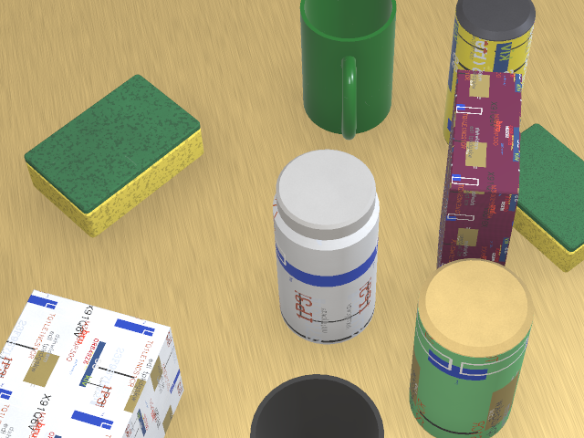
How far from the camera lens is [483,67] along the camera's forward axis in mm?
847

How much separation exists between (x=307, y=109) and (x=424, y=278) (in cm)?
16.9

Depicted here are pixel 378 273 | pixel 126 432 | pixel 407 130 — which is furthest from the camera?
pixel 407 130

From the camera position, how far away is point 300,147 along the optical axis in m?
0.944

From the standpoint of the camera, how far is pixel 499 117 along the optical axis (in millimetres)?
735

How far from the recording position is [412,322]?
2.801 ft

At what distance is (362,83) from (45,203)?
24.7cm

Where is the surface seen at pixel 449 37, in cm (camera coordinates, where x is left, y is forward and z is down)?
(-12.5, 100.4, -14.4)

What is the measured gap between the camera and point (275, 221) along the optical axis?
2.501 ft

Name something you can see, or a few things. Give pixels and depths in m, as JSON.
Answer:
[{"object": "sponge", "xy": [551, 198], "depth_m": 0.870}, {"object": "jar", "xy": [326, 245], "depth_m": 0.747}]

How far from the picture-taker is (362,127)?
3.102 feet

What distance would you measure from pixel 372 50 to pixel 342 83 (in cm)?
3.4

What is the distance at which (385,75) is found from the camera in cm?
91.5

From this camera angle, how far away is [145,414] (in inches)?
29.75

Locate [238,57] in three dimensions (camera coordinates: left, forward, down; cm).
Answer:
(4.2, 99.8, -12.8)

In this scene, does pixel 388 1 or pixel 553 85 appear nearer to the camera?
pixel 388 1

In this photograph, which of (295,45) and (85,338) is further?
(295,45)

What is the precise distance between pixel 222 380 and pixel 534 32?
1.280ft
